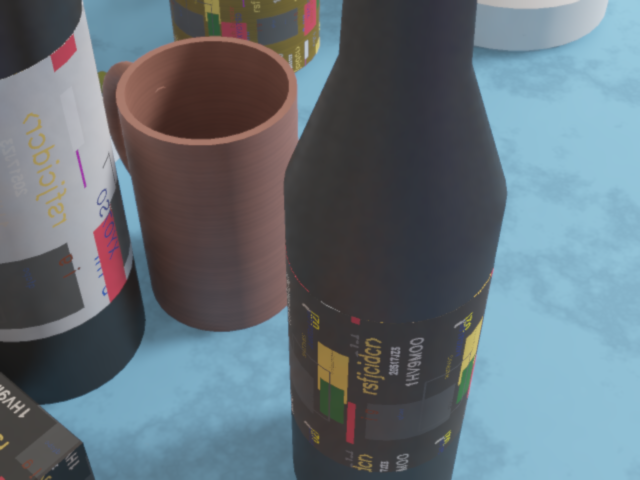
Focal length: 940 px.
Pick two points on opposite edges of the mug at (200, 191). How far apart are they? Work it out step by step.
Real size ≈ 11.9 cm
Edges: (200, 37), (200, 329)
Size in pixels = 329 − 37 = 292 px
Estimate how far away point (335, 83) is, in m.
0.223
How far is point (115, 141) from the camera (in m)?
0.412
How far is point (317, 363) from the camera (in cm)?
27.4
